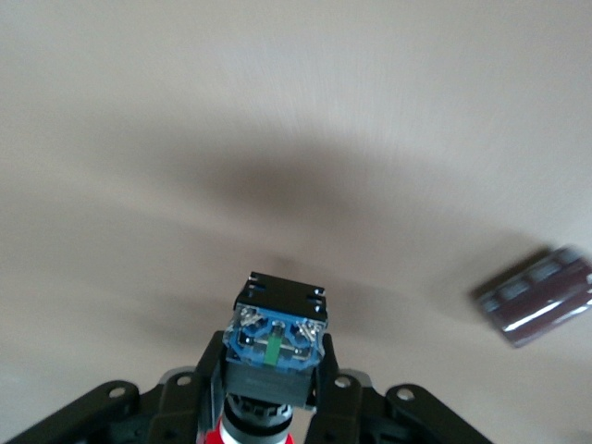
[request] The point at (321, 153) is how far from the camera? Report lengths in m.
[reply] 0.179 m
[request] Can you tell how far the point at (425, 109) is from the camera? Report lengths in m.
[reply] 0.172 m
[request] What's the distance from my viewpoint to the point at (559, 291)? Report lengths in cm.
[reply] 16.8 cm
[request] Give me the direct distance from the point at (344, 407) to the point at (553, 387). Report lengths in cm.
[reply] 17.2 cm
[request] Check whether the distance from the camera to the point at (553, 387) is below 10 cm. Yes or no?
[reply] no
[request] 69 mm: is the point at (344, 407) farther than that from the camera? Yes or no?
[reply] yes
